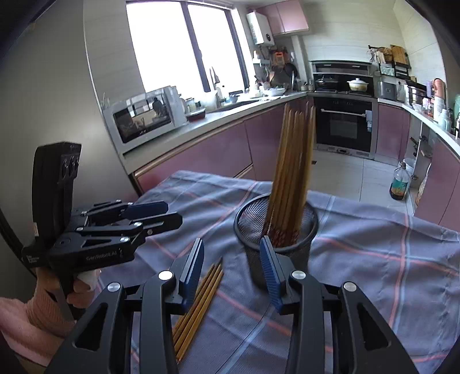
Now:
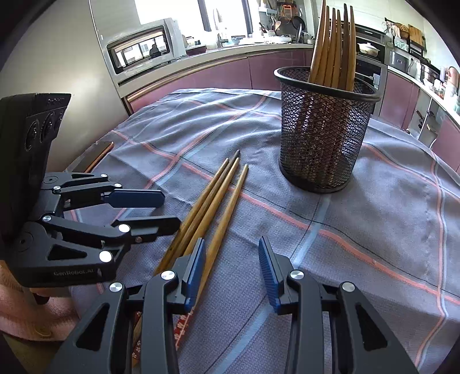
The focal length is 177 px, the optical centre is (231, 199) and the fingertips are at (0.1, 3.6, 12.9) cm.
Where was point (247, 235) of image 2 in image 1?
[221, 322]
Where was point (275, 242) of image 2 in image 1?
[238, 327]
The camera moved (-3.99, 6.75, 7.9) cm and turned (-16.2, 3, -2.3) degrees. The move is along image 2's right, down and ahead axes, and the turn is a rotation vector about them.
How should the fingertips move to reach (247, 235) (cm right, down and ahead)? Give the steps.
In image 1: (221, 322)
Lens distortion: large, but it has little effect on this depth
Corrected for the turn = (221, 322) rotated by (16.2, -3, 2.3) degrees = (210, 258)
Parallax in x = 210 - 247 = -37 px
Pixels from centre = 210 - 231 = -21 px
Depth = (focal length × move right - pixels from centre × move ahead) / parallax = (177 × (-3.99) - (-21) × 7.9) / (-37) = (-706.23 - (-165.9)) / (-37) = -540.33 / (-37) = 14.6 cm
Right of the camera = (x - centre x) × depth / focal length = (247 - 231) × 14.6 / 177 = 1.3 cm
Down from the camera = (y - centre y) × depth / focal length = (235 - 199) × 14.6 / 177 = 3.0 cm
Offset = (right, down, depth) - fingertips = (1.3, 3.0, 14.6) - (0.1, 3.6, 12.9) = (1.2, -0.6, 1.7) cm
Between the fingers? no
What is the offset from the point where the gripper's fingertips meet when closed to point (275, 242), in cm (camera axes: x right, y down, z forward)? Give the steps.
In image 1: (238, 327)
Lens distortion: large, but it has little effect on this depth
Corrected for the turn = (238, 327) rotated by (16.2, -3, 2.3) degrees = (225, 262)
Parallax in x = 225 - 275 = -50 px
Pixels from centre = 225 - 231 = -6 px
Depth = (focal length × move right - pixels from centre × move ahead) / parallax = (177 × (-3.99) - (-6) × 7.9) / (-50) = (-706.23 - (-47.4)) / (-50) = -658.83 / (-50) = 13.2 cm
Right of the camera ≈ 3.5 cm
Down from the camera ≈ 3.4 cm
Offset = (right, down, depth) - fingertips = (3.5, 3.4, 13.2) - (0.1, 3.6, 12.9) = (3.4, -0.2, 0.3) cm
Between the fingers? maybe
